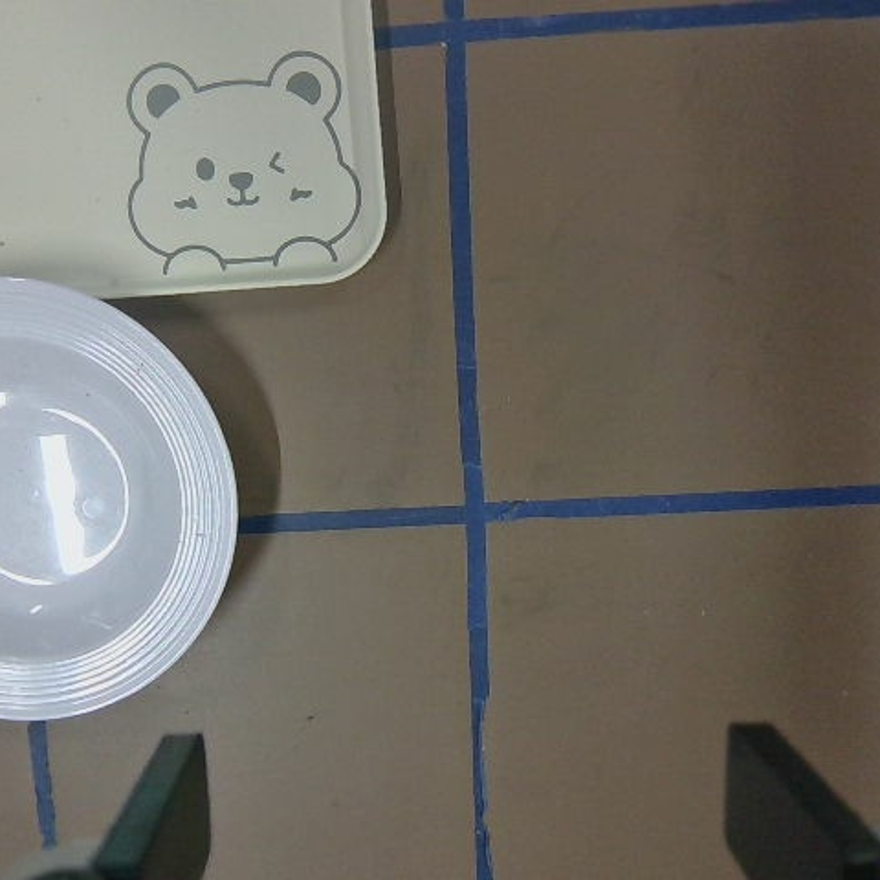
Would moving the gripper 17 cm in its pointing direction leave it still before the plate at (21, 494)? Format: JSON
Answer: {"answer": true}
What lateral offset do the fingertips have to make up to be aligned with the plate at (21, 494)? [centimetres] Format: JSON Positive means right.
Answer: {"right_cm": -21.0}
